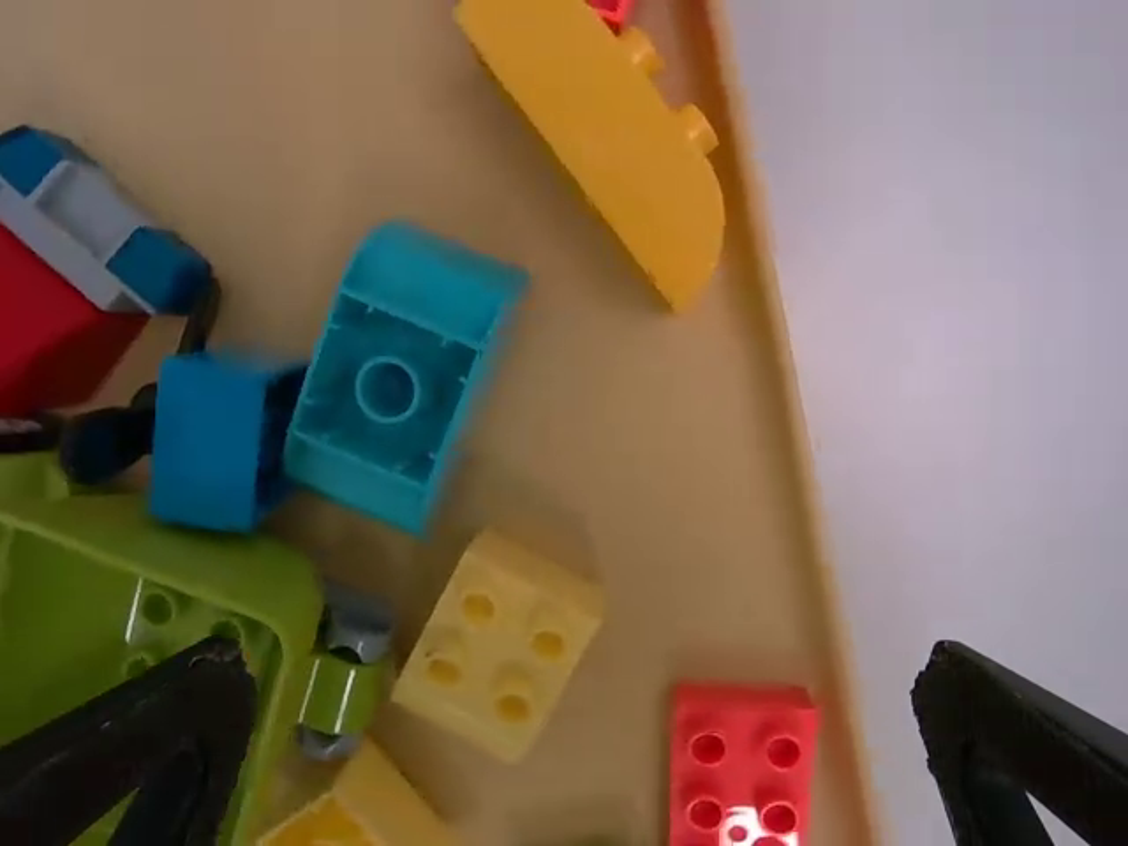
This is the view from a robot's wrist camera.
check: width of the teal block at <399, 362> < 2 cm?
No
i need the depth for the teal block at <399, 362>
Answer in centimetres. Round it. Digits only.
14
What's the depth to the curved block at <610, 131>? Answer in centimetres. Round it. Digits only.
12
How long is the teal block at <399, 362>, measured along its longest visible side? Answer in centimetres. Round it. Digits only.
6
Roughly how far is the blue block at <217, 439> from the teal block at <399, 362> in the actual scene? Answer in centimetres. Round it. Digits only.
4
